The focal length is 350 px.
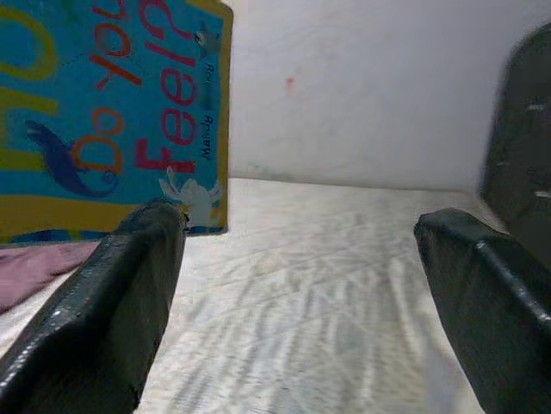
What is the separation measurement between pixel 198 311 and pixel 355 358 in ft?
1.079

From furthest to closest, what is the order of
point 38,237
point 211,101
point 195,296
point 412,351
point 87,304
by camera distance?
point 195,296, point 412,351, point 211,101, point 38,237, point 87,304

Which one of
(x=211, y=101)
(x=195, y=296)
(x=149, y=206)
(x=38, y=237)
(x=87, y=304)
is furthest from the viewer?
(x=195, y=296)

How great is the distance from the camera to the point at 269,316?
0.721 meters

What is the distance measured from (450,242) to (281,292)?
735 mm

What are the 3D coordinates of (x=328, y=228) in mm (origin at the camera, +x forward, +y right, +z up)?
(1063, 158, -74)

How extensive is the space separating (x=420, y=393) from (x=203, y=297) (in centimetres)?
46.0

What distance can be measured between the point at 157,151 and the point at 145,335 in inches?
5.66

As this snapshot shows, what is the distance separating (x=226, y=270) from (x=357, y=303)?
325 millimetres

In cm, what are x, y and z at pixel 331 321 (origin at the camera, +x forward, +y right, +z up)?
(70.8, 11.2, -23.4)

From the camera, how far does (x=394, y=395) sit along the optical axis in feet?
1.826

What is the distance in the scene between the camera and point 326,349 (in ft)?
2.100

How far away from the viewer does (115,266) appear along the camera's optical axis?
0.063m

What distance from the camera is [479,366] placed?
0.240ft

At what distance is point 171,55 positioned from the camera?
204mm

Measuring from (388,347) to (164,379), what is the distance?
39.8 cm

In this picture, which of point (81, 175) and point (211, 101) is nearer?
point (81, 175)

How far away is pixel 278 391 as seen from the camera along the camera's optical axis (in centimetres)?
56.4

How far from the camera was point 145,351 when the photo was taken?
7.3 cm

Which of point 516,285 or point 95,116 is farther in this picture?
point 95,116

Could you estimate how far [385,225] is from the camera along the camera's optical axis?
1.068 m

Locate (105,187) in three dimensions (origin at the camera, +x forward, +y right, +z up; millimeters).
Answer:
(170, -82, 8)

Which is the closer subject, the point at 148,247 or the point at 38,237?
the point at 148,247
